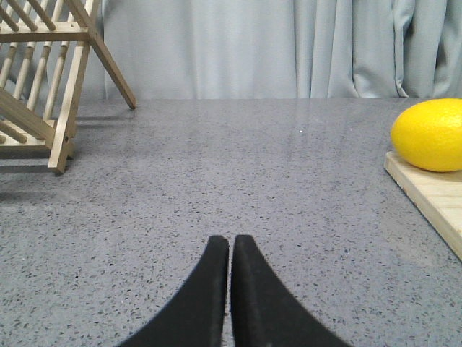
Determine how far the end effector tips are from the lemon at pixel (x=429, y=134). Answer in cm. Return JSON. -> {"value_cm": 26.1}
